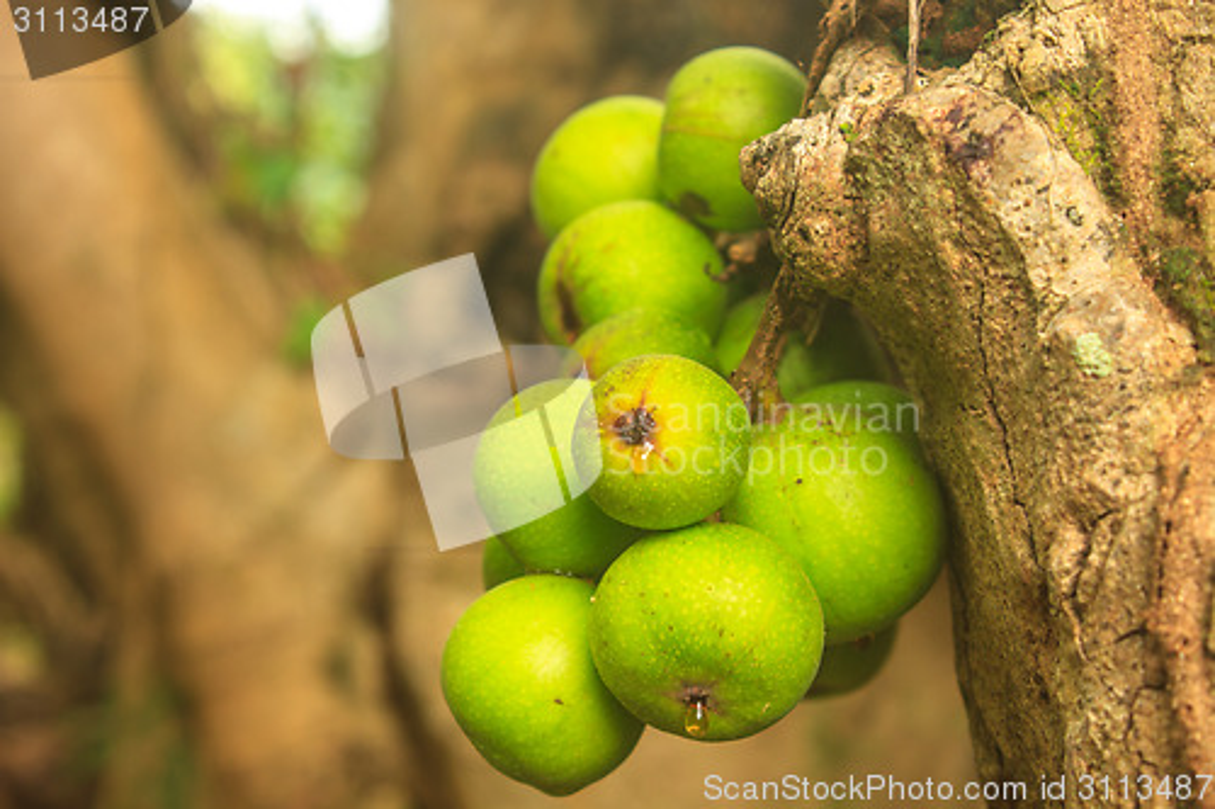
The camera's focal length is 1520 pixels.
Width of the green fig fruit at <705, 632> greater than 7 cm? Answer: No.
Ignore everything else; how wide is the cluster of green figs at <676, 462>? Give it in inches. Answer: 2.8 in
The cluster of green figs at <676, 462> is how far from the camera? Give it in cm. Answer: Somewhere near 21.8 cm.
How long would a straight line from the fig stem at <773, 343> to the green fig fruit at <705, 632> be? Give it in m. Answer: Around 0.054 m.
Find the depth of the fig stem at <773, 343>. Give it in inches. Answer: I'd say 9.7 in.
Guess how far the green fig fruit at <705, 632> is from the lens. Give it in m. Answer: It's 0.215 m away.
